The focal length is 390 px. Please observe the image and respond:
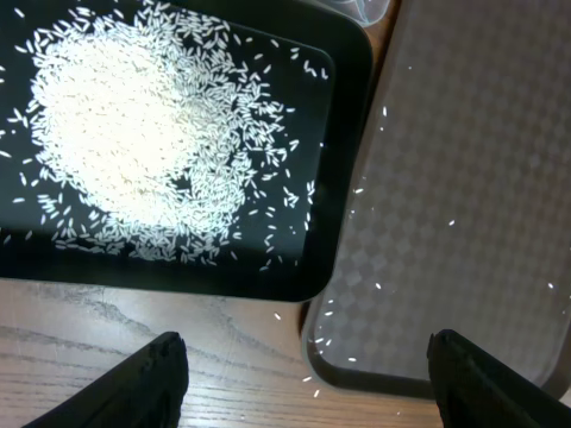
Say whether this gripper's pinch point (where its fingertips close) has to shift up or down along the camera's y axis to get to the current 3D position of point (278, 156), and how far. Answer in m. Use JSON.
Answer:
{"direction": "up", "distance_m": 0.075}

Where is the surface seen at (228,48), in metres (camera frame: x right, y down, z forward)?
(-0.038, -0.111, 0.261)

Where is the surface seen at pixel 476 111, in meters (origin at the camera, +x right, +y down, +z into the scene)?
(0.160, -0.086, 0.316)

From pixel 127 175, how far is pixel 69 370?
0.139m

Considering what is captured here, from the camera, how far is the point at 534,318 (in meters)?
0.362

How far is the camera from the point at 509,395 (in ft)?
0.203

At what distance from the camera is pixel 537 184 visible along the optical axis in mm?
342

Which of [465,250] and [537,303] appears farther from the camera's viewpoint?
[537,303]

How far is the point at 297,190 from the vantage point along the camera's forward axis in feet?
0.941

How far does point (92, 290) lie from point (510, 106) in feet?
1.182

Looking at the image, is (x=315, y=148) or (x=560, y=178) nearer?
(x=315, y=148)

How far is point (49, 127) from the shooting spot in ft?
0.792

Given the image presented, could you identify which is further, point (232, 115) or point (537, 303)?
point (537, 303)

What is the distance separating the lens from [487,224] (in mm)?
333

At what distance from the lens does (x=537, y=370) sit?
37.2cm

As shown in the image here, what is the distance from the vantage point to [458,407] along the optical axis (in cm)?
7.4

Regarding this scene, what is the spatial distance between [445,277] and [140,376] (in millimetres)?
305

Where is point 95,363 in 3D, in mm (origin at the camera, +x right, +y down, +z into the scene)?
(-131, 103, 271)

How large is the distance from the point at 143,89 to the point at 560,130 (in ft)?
1.169

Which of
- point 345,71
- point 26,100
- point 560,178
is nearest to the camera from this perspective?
point 26,100

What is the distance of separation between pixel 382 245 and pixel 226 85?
0.557 feet

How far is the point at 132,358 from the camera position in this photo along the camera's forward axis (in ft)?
0.258

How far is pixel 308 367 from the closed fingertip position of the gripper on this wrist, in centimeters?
22.7

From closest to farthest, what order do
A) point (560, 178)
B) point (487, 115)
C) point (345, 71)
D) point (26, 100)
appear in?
point (26, 100)
point (345, 71)
point (487, 115)
point (560, 178)

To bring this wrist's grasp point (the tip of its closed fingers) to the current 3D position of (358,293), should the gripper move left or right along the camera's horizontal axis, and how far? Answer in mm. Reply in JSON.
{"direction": "right", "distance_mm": 55}

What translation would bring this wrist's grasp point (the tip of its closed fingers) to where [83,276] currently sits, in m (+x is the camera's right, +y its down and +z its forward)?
(-0.123, 0.003, 0.139)

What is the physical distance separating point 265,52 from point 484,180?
0.695 ft
